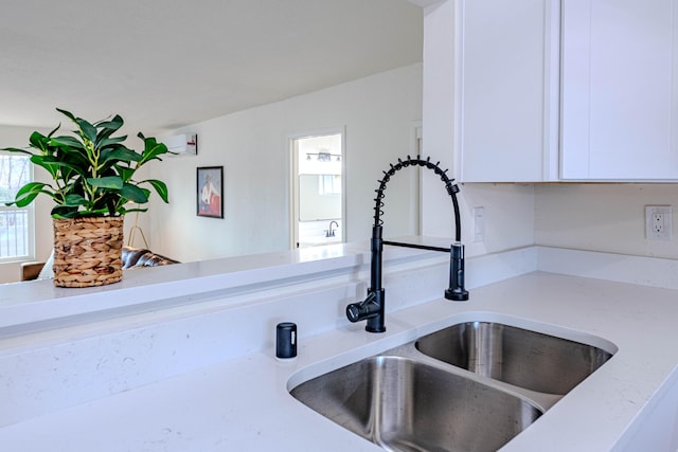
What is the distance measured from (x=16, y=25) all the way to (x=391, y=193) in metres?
2.61

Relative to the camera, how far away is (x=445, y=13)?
1560mm

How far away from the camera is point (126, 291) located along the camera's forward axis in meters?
0.81

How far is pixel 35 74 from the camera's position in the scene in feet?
11.6

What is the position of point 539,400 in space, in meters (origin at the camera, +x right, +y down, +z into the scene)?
(0.39, 0.34, 0.86)

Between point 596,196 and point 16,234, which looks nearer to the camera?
point 596,196

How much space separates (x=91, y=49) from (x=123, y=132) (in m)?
4.29

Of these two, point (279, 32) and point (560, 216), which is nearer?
point (560, 216)

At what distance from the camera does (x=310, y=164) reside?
5.91m

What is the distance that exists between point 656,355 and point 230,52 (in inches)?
115

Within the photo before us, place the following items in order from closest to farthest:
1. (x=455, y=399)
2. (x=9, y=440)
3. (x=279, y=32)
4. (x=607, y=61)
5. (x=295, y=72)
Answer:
(x=9, y=440) < (x=455, y=399) < (x=607, y=61) < (x=279, y=32) < (x=295, y=72)

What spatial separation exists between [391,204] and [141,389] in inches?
110

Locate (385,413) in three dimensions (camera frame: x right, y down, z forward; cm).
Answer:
(11, 43, 102)

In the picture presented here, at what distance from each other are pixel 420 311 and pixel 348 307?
35cm

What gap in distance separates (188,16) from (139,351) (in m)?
2.20

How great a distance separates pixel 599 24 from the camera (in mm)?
1259

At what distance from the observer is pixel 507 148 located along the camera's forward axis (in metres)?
1.43

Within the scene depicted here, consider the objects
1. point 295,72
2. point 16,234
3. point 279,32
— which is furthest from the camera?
point 16,234

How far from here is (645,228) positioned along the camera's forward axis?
168cm

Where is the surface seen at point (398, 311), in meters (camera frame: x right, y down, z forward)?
(0.18, 0.25, 1.29)

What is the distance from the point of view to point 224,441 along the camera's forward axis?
653 mm

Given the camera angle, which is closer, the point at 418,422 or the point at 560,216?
the point at 418,422

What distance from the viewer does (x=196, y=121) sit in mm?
5844
